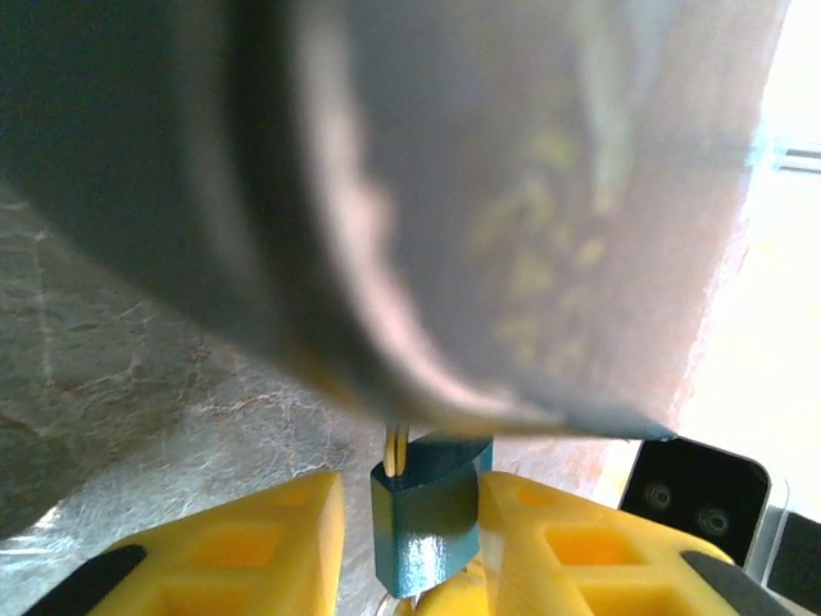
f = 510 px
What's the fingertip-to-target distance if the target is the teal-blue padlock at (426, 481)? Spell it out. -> one centimetre
